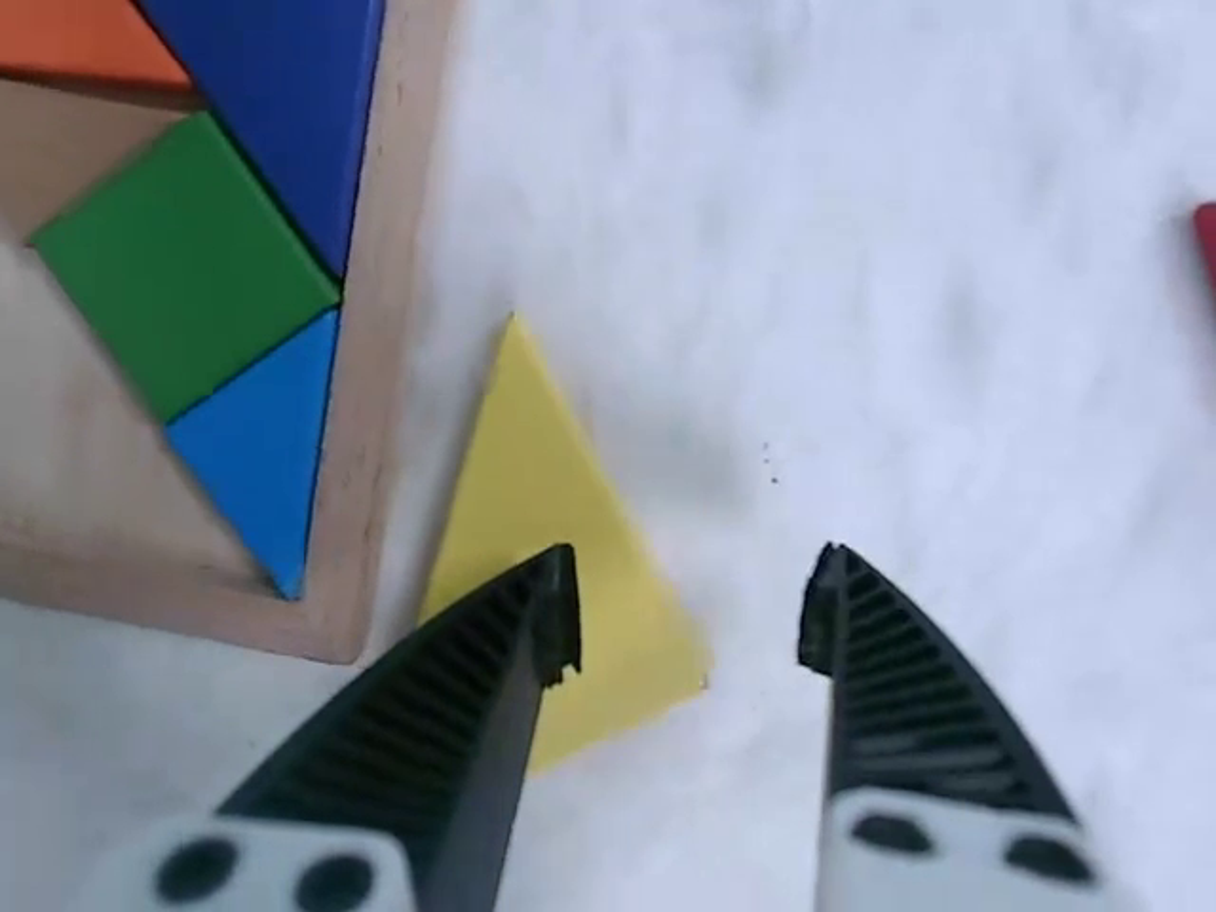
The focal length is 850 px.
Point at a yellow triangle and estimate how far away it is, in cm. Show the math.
Pixel: (548, 485)
Edges: (418, 613), (619, 497)
Span in the image = sqrt((619 - 418)^2 + (613 - 497)^2) = 232 px
True span: about 4.0 cm
Depth = focal length * true span / span in the image = 850 * 4.0 / 232 = 14.7 cm
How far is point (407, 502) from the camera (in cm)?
14.5
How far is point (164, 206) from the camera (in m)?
0.131
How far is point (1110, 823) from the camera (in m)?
0.145
